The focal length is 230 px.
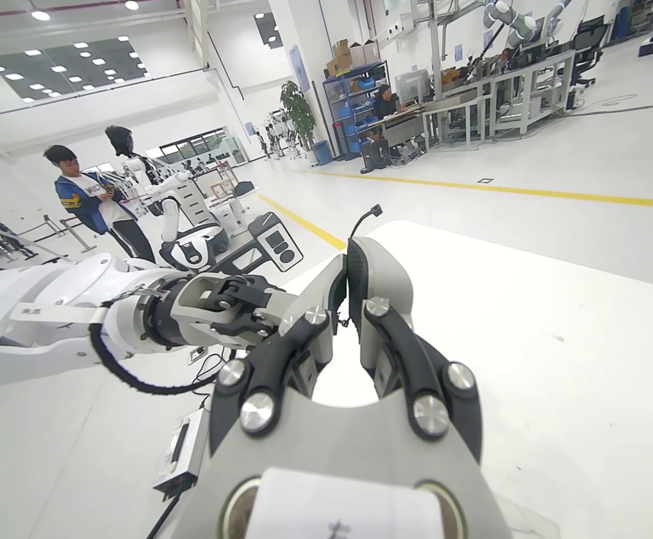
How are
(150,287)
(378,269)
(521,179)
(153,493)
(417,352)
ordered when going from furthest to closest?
(521,179) > (153,493) > (150,287) > (378,269) > (417,352)

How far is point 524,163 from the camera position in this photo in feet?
8.092

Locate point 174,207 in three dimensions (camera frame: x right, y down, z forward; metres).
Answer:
(-1.872, -0.488, 2.477)

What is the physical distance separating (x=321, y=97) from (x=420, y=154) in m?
2.177

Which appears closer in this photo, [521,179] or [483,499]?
[483,499]

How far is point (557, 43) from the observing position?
2.917 meters

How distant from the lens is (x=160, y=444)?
105.5cm

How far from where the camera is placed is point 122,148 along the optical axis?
6.716 feet

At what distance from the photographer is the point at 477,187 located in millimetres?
2336

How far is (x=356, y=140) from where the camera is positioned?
14.444 feet

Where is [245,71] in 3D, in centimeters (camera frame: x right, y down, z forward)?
(-243.0, -436.8, 549.3)

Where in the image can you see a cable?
[173,502]

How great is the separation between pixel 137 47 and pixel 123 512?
300.57 inches

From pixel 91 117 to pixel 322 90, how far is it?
4932 mm

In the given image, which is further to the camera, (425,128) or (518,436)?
(425,128)

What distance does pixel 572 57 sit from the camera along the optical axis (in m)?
2.948

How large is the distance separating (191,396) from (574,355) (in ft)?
5.265

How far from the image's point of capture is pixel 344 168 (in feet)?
14.313

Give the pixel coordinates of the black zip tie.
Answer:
(375, 211)
